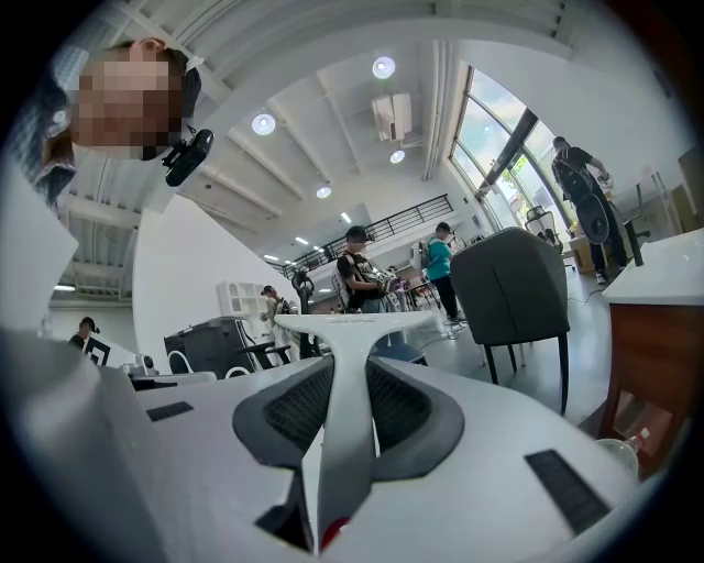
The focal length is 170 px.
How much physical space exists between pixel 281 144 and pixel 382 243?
468.5 centimetres

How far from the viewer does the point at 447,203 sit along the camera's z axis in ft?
17.242

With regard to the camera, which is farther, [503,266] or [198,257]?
[198,257]

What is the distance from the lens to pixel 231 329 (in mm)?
1367

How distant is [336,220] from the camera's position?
6.384 meters

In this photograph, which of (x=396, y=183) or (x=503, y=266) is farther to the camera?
(x=396, y=183)

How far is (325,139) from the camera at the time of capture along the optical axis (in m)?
4.336

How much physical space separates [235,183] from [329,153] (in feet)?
11.081

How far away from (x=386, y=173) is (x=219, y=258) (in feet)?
20.325

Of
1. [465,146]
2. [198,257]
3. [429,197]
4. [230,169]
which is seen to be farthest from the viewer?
[429,197]

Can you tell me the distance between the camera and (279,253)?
7136 millimetres

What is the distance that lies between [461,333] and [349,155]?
629.3cm

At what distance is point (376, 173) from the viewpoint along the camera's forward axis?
586.8 centimetres

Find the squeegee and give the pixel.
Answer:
(349, 327)

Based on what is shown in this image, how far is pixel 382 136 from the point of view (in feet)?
13.364

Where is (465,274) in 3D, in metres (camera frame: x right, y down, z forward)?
(0.420, -0.012, 0.547)

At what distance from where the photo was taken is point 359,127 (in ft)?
13.447

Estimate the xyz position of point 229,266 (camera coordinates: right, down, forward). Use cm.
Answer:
(-247.9, -22.0, 289.5)
